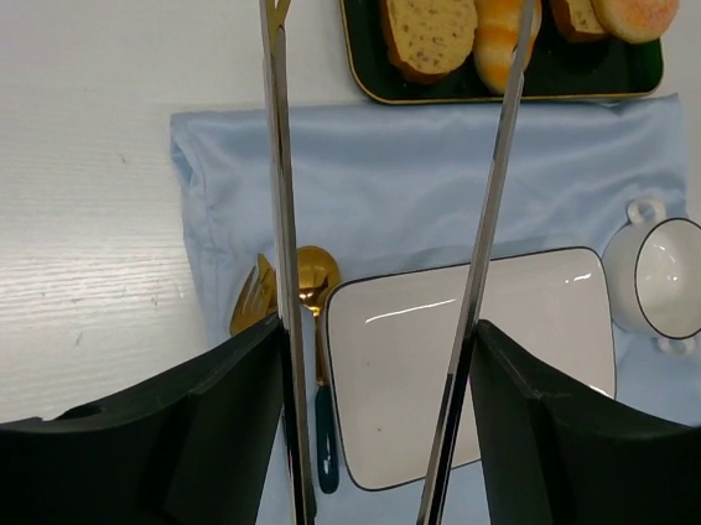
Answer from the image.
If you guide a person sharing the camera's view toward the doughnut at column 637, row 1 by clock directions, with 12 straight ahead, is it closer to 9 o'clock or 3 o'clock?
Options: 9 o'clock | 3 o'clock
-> 3 o'clock
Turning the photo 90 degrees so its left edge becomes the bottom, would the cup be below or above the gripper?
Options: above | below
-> above
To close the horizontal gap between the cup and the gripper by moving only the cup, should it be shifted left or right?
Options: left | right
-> left
